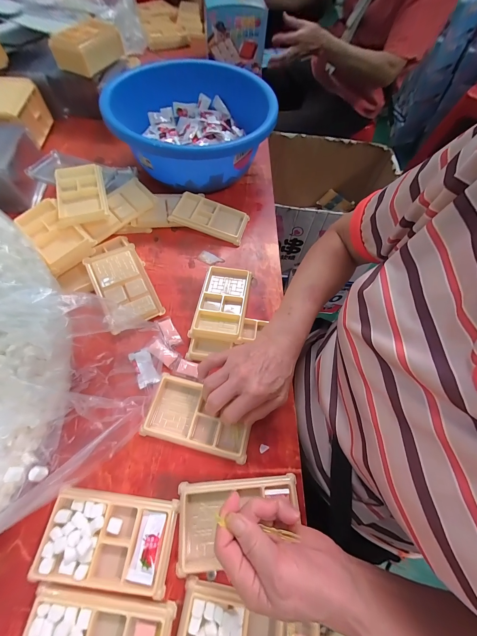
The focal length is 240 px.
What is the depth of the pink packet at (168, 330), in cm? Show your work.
Edges: (163, 319), (175, 346)
True size ≈ 4.5 cm
Apparent size = √((175 - 163)² + (346 - 319)²) = 30 px
Distance = focal length × true size / apparent size = 240 × 4.5 / 30 = 36.0 cm
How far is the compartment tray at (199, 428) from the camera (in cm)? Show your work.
Edges: (151, 403), (249, 433)
True size ≈ 13.6 cm
Apparent size = √((249 - 151)² + (433 - 403)²) = 102 px
Distance = focal length × true size / apparent size = 240 × 13.6 / 102 = 32.0 cm
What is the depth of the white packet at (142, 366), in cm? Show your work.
Edges: (138, 351), (151, 385)
True size ≈ 5.2 cm
Apparent size = √((151 - 138)² + (385 - 351)²) = 36 px
Distance = focal length × true size / apparent size = 240 × 5.2 / 36 = 34.7 cm
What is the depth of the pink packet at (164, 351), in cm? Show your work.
Edges: (151, 343), (175, 362)
True size ≈ 4.4 cm
Apparent size = √((175 - 151)² + (362 - 343)²) = 31 px
Distance = focal length × true size / apparent size = 240 × 4.4 / 31 = 34.1 cm
